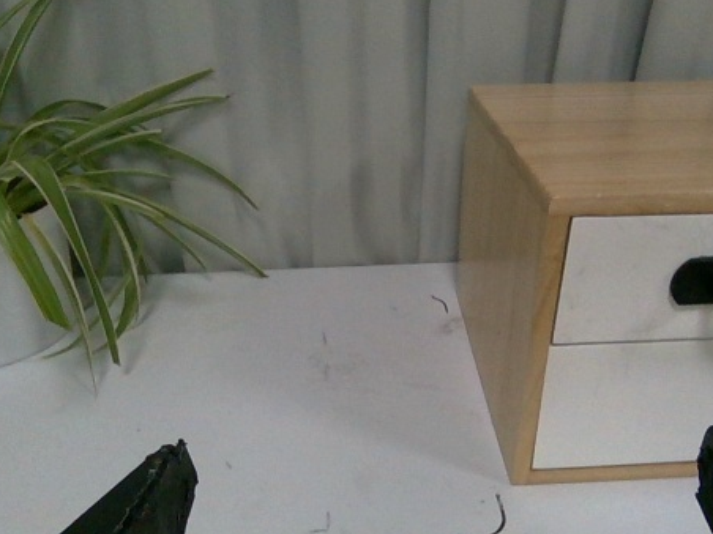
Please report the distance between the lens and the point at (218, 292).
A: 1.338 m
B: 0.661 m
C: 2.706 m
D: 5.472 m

B

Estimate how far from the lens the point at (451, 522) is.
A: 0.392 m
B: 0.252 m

A

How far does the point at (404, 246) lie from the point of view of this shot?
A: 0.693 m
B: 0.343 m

A

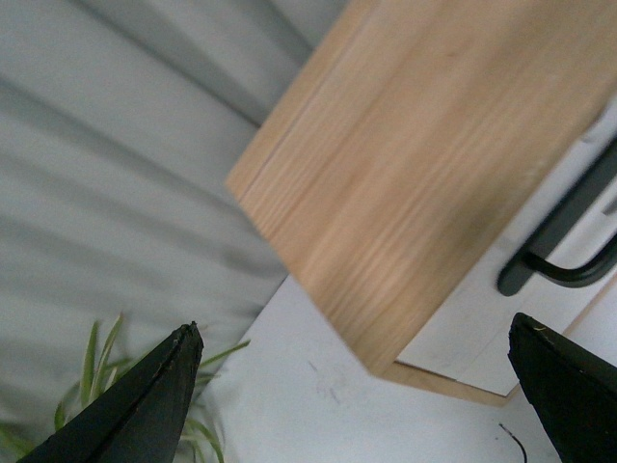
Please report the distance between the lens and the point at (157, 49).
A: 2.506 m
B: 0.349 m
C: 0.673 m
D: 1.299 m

B

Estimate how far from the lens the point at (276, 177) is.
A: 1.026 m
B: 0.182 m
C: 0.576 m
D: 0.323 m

D

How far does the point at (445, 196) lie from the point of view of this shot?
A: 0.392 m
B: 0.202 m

B

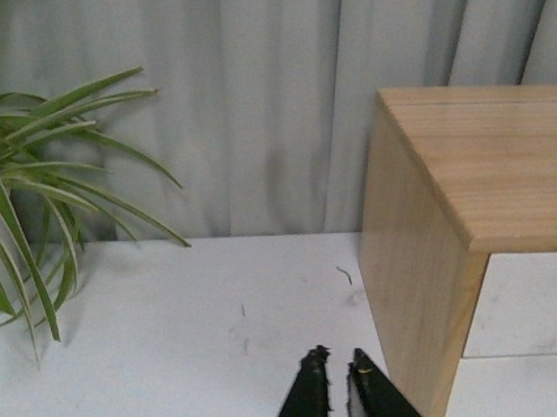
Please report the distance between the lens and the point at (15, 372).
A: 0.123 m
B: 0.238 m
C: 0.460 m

C

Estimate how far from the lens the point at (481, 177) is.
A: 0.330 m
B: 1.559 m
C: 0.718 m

A

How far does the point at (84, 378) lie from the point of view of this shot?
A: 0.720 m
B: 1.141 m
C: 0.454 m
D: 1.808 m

C

